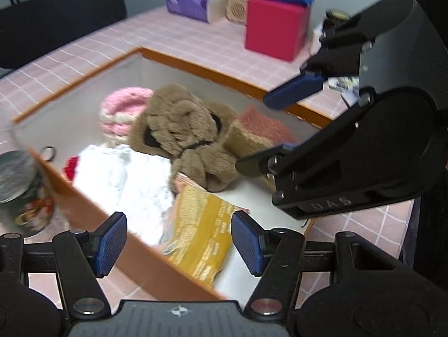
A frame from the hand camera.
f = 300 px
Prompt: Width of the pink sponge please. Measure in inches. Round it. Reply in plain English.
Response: The physical width of the pink sponge comes out to 2 inches.

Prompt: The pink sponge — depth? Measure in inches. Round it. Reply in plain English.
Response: From the lens, the pink sponge is about 14 inches away.

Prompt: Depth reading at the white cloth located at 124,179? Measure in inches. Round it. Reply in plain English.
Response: Seen from the camera, the white cloth located at 124,179 lies at a depth of 12 inches.

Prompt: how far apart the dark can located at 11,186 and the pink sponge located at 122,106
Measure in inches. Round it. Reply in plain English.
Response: Going straight from the dark can located at 11,186 to the pink sponge located at 122,106 covers 7 inches.

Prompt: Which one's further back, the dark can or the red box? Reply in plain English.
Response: Of the dark can and the red box, the one with the larger depth is the red box.

